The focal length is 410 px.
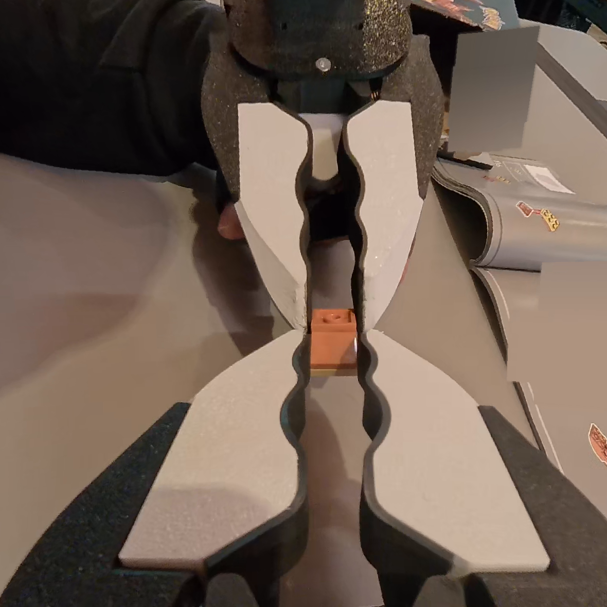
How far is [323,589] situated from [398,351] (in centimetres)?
10.3

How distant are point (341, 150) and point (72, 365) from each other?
0.152 meters

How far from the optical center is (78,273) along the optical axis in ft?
0.773

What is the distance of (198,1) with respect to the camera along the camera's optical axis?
0.855 ft

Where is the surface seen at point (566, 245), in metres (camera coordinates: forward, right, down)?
(0.271, 0.175, -0.036)

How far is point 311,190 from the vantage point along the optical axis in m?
0.212

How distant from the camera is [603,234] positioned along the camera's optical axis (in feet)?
0.903

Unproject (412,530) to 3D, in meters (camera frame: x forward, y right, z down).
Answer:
(0.061, 0.018, 0.037)

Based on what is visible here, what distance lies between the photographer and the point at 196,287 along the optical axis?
0.240 metres

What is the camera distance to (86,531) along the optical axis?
0.064 metres

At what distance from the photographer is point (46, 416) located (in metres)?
0.179

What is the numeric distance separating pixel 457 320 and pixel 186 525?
22.0 cm

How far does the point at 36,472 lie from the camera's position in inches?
6.41

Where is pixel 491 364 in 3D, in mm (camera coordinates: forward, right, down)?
(230, 110, 37)

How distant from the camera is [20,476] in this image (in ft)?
0.529
